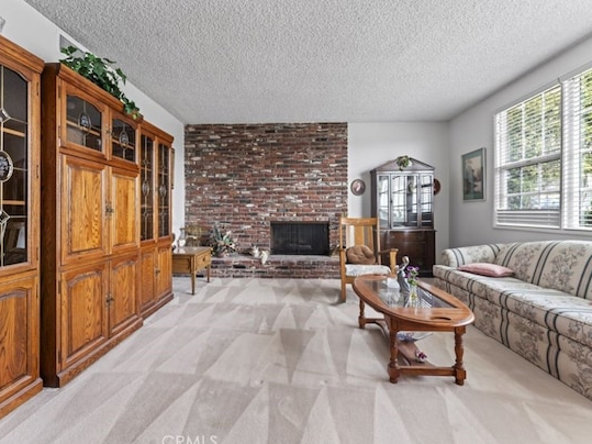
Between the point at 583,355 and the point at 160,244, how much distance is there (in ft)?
12.2

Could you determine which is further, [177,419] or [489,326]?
[489,326]

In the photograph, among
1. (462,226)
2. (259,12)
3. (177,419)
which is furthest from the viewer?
(462,226)

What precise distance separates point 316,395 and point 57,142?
2.31 metres

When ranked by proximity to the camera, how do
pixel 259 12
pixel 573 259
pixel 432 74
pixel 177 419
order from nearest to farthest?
pixel 177 419 < pixel 259 12 < pixel 573 259 < pixel 432 74

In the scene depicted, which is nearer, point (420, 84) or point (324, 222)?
point (420, 84)

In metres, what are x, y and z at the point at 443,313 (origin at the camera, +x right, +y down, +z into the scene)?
(0.99, 0.62, 1.92)

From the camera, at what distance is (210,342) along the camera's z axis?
2.39 meters

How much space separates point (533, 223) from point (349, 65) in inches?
114

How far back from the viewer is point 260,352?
7.34 feet

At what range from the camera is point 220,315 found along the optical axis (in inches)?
118

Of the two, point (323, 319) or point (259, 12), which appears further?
point (323, 319)

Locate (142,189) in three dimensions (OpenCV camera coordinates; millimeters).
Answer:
(-1617, -341, 2808)

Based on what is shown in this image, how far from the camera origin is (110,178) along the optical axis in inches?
86.7

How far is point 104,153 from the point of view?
214cm

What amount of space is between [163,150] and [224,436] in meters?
3.03

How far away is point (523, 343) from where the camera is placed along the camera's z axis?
2.26 m

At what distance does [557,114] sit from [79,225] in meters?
4.70

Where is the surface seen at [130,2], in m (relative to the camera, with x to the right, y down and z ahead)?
(-1.26, -1.65, 1.99)

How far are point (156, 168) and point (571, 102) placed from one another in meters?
4.47

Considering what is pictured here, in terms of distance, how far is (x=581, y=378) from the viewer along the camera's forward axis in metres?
1.81

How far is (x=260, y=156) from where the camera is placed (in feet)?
16.7

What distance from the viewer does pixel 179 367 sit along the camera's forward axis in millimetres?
1992
